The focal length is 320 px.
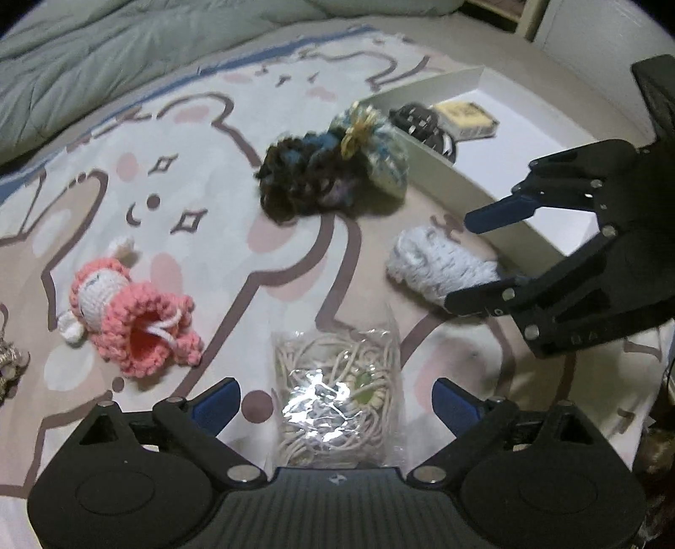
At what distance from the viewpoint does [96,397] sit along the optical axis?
177 millimetres

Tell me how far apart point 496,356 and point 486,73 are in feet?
1.544

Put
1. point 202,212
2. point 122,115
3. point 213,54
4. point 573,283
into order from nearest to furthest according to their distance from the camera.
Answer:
1. point 573,283
2. point 202,212
3. point 122,115
4. point 213,54

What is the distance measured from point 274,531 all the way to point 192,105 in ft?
1.461

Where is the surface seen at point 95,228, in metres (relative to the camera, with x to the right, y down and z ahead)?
(-0.240, -0.079, 0.239)

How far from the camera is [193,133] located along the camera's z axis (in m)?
0.296

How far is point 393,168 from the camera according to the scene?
221 millimetres

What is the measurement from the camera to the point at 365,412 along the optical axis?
0.535 feet

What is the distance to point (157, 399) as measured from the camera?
0.183 m

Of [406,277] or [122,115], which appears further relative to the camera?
[122,115]

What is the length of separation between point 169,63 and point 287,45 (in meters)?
0.233

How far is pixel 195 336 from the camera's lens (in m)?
0.196

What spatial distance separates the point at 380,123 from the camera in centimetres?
20.2

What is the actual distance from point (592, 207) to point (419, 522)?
0.622 ft

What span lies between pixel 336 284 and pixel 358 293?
0.057 ft

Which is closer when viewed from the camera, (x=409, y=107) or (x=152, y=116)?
(x=409, y=107)

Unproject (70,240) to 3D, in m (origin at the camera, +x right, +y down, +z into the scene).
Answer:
(-0.274, -0.070, 0.232)

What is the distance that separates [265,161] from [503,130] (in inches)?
13.77

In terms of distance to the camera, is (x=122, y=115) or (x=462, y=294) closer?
(x=462, y=294)

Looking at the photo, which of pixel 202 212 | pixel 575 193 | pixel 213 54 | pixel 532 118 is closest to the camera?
pixel 575 193

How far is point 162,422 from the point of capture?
78mm

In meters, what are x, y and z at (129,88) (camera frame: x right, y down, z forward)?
(-0.384, -0.407, 0.377)

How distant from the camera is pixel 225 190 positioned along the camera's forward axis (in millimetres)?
262
